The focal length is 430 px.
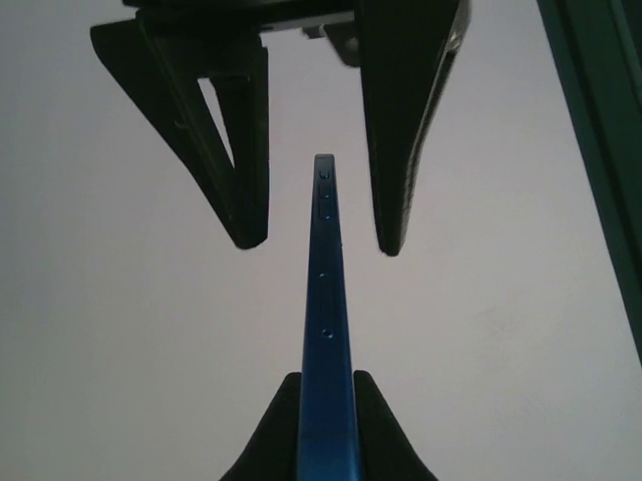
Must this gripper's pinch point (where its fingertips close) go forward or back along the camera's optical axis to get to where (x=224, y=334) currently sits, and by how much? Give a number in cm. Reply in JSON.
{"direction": "forward", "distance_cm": 48.8}

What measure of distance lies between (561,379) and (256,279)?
50.2 cm

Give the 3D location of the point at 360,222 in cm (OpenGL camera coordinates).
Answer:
(5.8, 2.6, -63.0)

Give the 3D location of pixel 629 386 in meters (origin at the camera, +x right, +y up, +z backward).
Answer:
(0.504, -0.238, -0.691)

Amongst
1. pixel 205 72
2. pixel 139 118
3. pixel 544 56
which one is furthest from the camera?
pixel 544 56

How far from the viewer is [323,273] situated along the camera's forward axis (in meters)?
0.103

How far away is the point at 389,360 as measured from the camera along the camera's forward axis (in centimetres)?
62.2

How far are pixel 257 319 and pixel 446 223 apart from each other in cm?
31.6

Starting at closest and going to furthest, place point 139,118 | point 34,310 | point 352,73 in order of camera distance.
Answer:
point 34,310
point 139,118
point 352,73

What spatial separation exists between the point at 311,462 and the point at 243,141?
0.121 meters

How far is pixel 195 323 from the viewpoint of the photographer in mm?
577

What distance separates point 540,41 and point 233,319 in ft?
2.175

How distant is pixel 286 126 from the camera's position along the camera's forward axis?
623 millimetres

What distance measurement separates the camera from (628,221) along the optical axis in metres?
1.807

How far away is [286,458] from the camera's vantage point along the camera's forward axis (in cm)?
6.2

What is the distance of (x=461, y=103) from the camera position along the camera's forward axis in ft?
2.218

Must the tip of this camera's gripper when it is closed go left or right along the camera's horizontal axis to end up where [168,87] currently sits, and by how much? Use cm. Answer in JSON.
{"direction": "left", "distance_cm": 4.5}

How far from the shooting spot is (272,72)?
2.056 feet

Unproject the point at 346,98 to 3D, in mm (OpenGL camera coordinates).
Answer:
(38, 211, -642)

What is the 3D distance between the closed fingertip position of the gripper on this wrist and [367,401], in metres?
0.021

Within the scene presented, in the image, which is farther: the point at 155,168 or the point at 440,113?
the point at 440,113

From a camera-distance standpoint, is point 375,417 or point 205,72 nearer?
point 375,417

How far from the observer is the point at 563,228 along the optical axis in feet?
2.278

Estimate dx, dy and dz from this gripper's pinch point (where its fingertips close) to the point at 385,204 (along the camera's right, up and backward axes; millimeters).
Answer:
(16, 45, -27)

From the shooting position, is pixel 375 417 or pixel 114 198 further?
pixel 114 198

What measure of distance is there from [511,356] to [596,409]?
0.569ft

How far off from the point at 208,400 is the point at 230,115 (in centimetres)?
49.8
